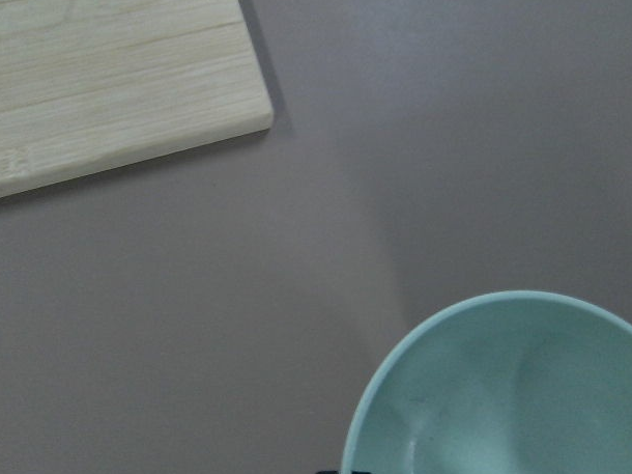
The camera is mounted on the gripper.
Compute the depth of pixel (368, 112) in camera coordinates. Answer in cm. Tell me briefly.
Answer: The range from the camera to pixel (368, 112) is 31.2 cm.
Give me the depth of pixel (159, 61). Answer in cm. Tell me briefly.
Answer: The distance between the lens and pixel (159, 61) is 28.2 cm.
Estimate the distance from the camera to pixel (318, 239). Answer in cm. Answer in a sentence.
Answer: Relative to the camera, pixel (318, 239) sits at a depth of 29.0 cm.
Camera-to-pixel (118, 185) range? Answer in cm. Tell me briefly.
Answer: Pixel (118, 185) is at a depth of 27.9 cm.
How much distance separates the camera from pixel (282, 36)? Answer in cm. Tell me briefly.
Answer: Along the camera's viewing axis, pixel (282, 36) is 31.4 cm out.
Estimate the camera's range to pixel (243, 14). Answer in cm. Tell me briefly.
Answer: The camera sees pixel (243, 14) at a depth of 31.4 cm.
Depth of pixel (76, 341) from the viewer? Answer in cm. Tell me briefly.
Answer: The distance from the camera to pixel (76, 341) is 25.9 cm.
